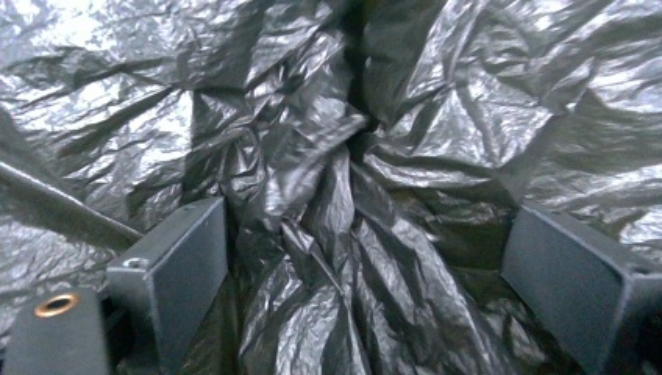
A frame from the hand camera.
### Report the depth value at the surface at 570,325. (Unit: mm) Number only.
75

